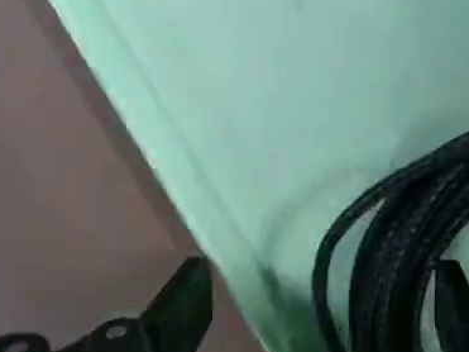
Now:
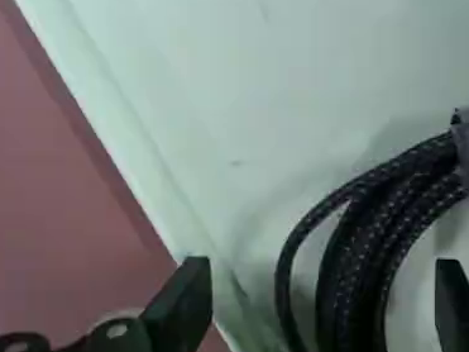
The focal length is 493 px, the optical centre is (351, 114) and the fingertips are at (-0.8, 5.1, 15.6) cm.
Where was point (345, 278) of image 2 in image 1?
[383, 274]
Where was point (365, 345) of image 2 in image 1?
[403, 342]
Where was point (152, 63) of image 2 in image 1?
[181, 55]
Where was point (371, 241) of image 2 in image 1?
[412, 235]
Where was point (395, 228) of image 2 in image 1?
[435, 222]
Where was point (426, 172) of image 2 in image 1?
out of view
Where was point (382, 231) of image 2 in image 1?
[423, 225]
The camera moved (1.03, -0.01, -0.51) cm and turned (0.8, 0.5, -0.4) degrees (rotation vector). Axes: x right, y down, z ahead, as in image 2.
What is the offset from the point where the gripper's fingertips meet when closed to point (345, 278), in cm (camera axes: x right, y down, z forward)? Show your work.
In image 1: (383, 274)
Lens distortion: small
Without the rotation = (383, 274) rotated by (-0.8, -0.5, 0.4) degrees = (378, 282)
Disparity in x = 378 − 345 = 33 px
Pixels from centre = 378 − 351 = 27 px
Depth = (focal length × move right − pixels from centre × move ahead) / disparity = (493 × 1.03 − 27 × (-0.51)) / 33 = (507.79 − (-13.77)) / 33 = 521.56 / 33 = 15.8 cm
Right of the camera = (x − centre x) × depth / focal length = (345 − 351) × 15.8 / 493 = -0.2 cm
Down from the camera = (y − centre y) × depth / focal length = (278 − 114) × 15.8 / 493 = 5.3 cm
Offset = (right, down, depth) − fingertips = (-0.2, 5.3, 15.8) − (-0.8, 5.1, 15.6) = (0.6, 0.2, 0.2) cm
Between the fingers? yes
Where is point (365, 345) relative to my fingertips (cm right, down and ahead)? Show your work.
In image 1: (403, 342)
Lens distortion: small
Without the rotation = (403, 342) rotated by (-0.8, -0.5, 0.4) degrees = (397, 351)
Disparity in x = 397 − 365 = 32 px
Pixels from centre = 397 − 351 = 46 px
Depth = (focal length × move right − pixels from centre × move ahead) / disparity = (493 × 1.03 − 46 × (-0.51)) / 32 = (507.79 − (-23.46)) / 32 = 531.25 / 32 = 16.6 cm
Right of the camera = (x − centre x) × depth / focal length = (365 − 351) × 16.6 / 493 = 0.5 cm
Down from the camera = (y − centre y) × depth / focal length = (345 − 114) × 16.6 / 493 = 7.8 cm
Offset = (right, down, depth) − fingertips = (0.5, 7.8, 16.6) − (-0.8, 5.1, 15.6) = (1.3, 2.7, 1.0) cm
Between the fingers? no
